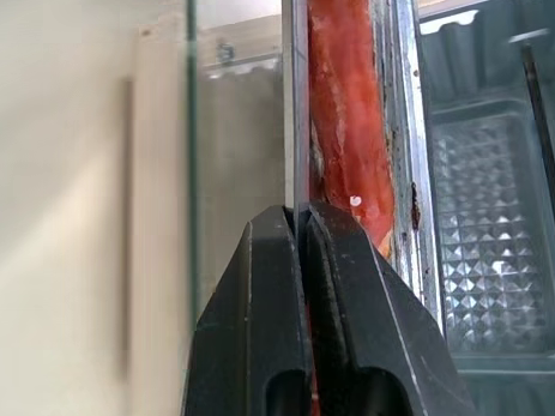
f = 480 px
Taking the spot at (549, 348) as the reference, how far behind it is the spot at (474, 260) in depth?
2.3 inches.
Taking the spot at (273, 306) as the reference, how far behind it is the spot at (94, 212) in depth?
5.1 inches.
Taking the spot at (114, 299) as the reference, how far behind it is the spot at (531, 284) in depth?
5.9 inches.
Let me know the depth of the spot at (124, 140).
8.6 inches.
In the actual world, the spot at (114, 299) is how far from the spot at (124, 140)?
2.8 inches.
